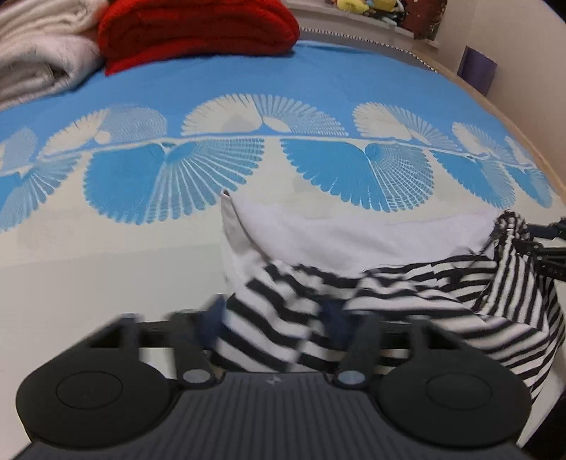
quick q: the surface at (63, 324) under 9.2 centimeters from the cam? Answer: No.
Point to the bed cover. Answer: (247, 88)
